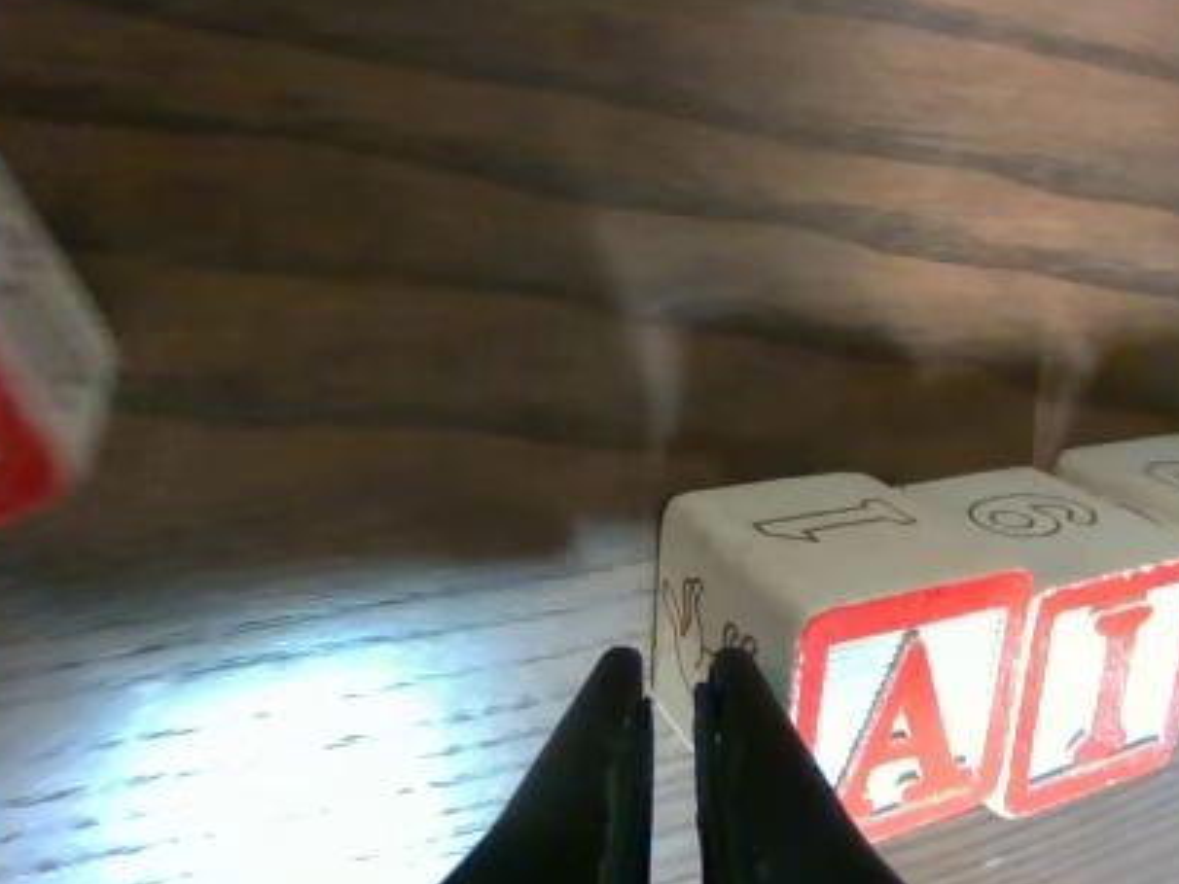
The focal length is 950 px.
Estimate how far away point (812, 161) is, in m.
0.11
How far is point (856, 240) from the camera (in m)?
0.12
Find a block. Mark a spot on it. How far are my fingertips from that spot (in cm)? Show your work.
Where the fingertips would meet: pixel (656, 704), depth ≈ 9.5 cm
Block: pixel (1116, 567), depth ≈ 10.5 cm
Forward = object depth - fingertip depth = 10.5 - 9.5 = 1.0 cm
Right of the fingertips ≈ 5.1 cm
Down from the fingertips ≈ -1.1 cm
Straight-line distance = √(forward² + right² + down²) = √(1.0² + 5.1² + (-1.1)²) = 5.3 cm
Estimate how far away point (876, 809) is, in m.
0.10
